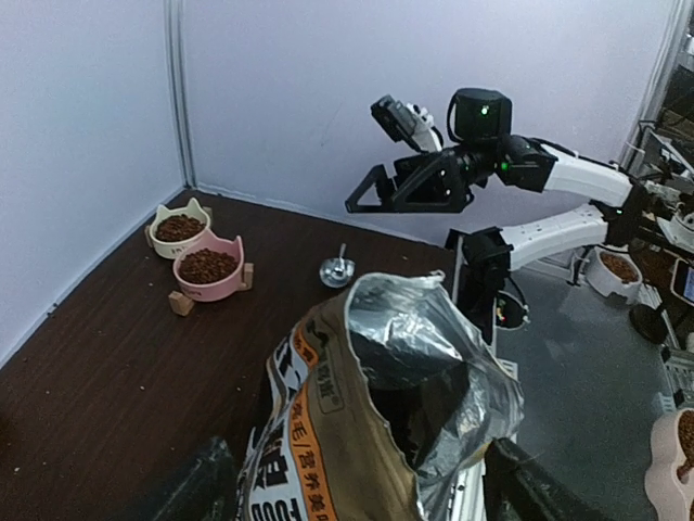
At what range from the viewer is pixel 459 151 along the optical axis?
42.9cm

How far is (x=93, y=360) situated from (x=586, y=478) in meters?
0.78

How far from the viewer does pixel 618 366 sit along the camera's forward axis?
0.56 m

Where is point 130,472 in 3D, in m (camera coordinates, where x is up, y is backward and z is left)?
(-0.262, -0.363, 0.294)

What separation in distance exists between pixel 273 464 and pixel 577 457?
1.562ft

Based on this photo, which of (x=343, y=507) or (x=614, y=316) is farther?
(x=614, y=316)

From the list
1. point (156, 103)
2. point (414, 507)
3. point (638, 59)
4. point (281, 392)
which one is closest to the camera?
point (414, 507)

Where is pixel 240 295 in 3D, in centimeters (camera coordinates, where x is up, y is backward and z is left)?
(-4.3, -62.1, 20.5)

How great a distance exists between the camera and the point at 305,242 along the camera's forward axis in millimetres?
750

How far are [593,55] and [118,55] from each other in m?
0.94

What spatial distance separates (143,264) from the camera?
0.65 meters

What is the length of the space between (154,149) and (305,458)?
0.84 metres

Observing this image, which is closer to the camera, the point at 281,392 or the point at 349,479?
the point at 349,479

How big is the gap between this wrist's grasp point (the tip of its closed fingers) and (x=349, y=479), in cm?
8.8

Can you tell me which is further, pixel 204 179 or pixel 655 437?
pixel 204 179

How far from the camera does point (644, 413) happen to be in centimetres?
48.0

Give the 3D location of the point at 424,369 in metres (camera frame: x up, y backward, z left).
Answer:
(-0.078, -0.281, -0.054)

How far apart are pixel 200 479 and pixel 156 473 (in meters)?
0.43

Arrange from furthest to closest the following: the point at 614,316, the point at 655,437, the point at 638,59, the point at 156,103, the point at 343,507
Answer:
the point at 156,103
the point at 614,316
the point at 638,59
the point at 655,437
the point at 343,507

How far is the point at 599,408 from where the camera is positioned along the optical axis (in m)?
0.49

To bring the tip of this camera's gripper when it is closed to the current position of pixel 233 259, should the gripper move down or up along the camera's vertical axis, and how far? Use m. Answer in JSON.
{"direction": "up", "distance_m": 0.073}

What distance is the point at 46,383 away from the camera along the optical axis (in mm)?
423

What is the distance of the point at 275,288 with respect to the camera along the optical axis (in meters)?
0.64

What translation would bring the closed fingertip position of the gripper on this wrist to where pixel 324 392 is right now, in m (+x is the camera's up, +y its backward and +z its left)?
(-0.012, -0.096, 0.018)

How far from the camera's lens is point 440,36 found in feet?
1.87

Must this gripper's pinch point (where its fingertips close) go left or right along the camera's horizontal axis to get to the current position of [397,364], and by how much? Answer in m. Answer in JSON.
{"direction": "right", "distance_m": 0.032}

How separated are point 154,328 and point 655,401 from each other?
916 mm
